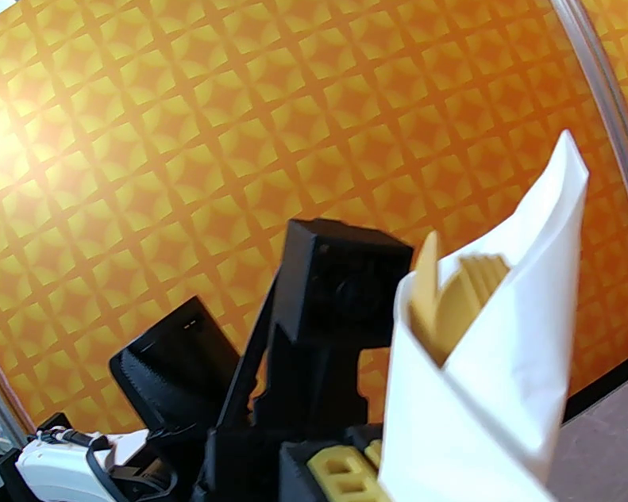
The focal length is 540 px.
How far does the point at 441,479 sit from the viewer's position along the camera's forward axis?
11.7 cm

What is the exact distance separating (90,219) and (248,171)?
8.42 inches

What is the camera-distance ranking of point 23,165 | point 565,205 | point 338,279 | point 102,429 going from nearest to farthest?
point 565,205, point 338,279, point 23,165, point 102,429

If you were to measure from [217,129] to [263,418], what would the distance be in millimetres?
519

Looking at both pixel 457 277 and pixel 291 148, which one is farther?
pixel 291 148

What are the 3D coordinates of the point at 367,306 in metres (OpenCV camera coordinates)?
(0.020, 0.020, 0.195)

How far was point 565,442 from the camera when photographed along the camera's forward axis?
67.4cm

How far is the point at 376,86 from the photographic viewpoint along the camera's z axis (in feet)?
2.259

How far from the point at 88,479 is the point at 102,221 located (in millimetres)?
374

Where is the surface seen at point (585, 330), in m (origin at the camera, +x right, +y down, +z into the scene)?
(0.444, 0.116, 0.779)

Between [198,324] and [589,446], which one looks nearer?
[198,324]

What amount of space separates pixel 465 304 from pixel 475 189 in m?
0.640

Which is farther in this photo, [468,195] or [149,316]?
[468,195]

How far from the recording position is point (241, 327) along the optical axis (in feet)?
2.272

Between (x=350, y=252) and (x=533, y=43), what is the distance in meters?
0.697

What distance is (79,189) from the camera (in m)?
0.637

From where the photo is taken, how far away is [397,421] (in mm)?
139

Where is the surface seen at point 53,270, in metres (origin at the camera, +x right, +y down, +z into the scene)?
(-0.340, 0.018, 0.640)

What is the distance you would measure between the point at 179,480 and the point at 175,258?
1.378 feet

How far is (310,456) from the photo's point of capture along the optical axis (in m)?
0.163

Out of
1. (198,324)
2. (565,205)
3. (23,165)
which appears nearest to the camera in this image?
(565,205)

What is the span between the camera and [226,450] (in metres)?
0.178

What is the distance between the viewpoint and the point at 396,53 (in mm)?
687
